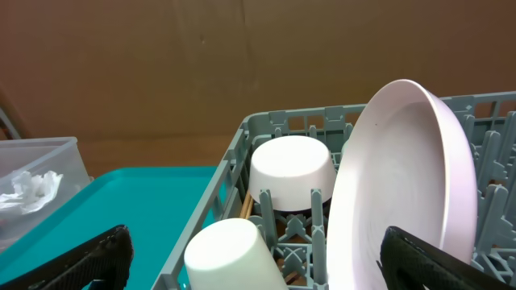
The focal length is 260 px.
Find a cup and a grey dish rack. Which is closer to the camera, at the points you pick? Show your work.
Cup: pixel (230, 263), depth ≈ 16.2 cm
Grey dish rack: pixel (486, 116), depth ≈ 40.2 cm
Depths: 16.2 < 40.2
Closer to the camera: cup
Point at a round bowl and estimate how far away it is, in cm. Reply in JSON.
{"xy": [293, 169], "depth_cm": 30.1}
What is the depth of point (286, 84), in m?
0.581
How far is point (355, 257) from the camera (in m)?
0.231
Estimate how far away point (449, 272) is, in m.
0.063
